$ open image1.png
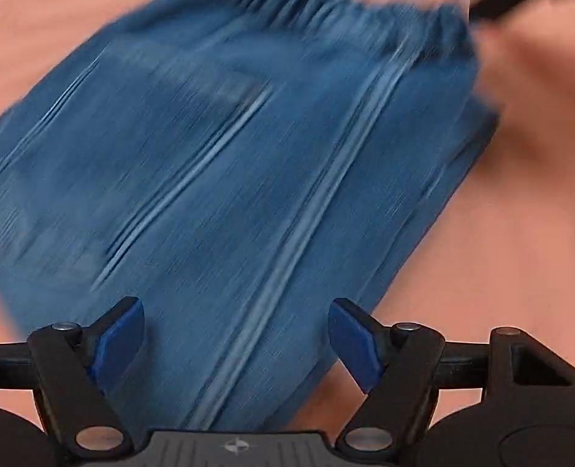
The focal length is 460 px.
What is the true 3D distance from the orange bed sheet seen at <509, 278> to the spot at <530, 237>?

about 1.1 in

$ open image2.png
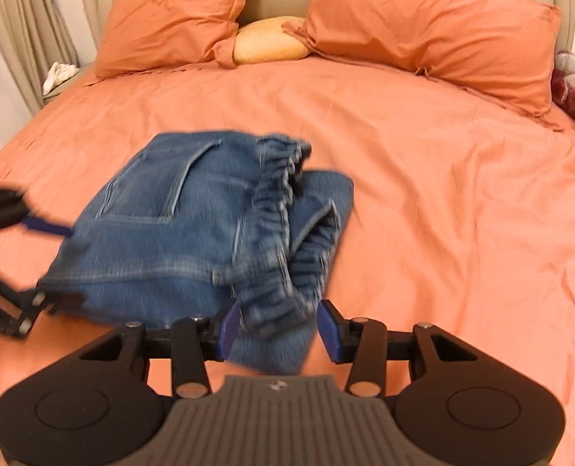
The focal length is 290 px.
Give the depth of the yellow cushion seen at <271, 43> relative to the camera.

about 24.2 in

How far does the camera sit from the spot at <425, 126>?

about 15.9 in

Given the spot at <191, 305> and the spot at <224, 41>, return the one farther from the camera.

the spot at <224, 41>

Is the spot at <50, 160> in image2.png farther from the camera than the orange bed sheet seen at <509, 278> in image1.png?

yes

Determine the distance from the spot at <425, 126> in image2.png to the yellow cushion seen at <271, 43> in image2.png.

about 17.4 in

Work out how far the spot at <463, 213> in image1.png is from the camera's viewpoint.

about 9.8 in

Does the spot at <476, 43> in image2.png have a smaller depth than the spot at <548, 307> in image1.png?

no

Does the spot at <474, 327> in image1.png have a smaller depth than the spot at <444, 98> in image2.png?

yes

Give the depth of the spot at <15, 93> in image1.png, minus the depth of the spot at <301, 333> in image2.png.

4.5 in

